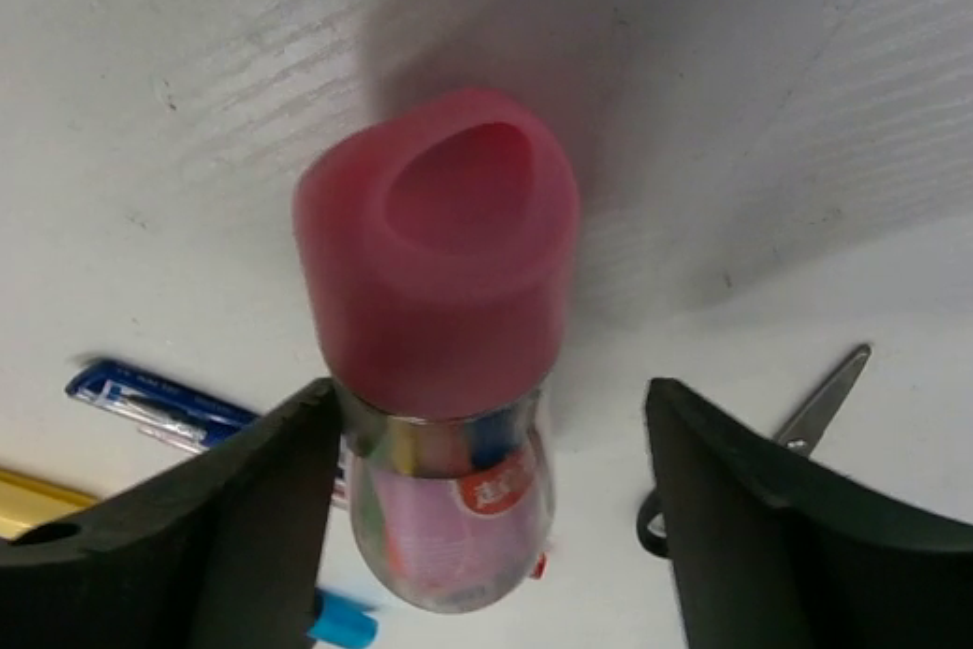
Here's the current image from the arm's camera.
Suppose a haze effect is added that grows stronger toward the bottom of the picture; which of the blue cap near (x=347, y=627) or the pink-capped bottle near (x=438, y=217) looks hazier?
the blue cap
Trimming the picture strip by strip from its bottom, does the blue cap near (x=347, y=627) survive longer than the pink-capped bottle near (x=438, y=217)?
no
Would the pink-capped bottle near (x=438, y=217) need a longer hook than the blue cap near (x=347, y=627) to pull it in to the camera?
no
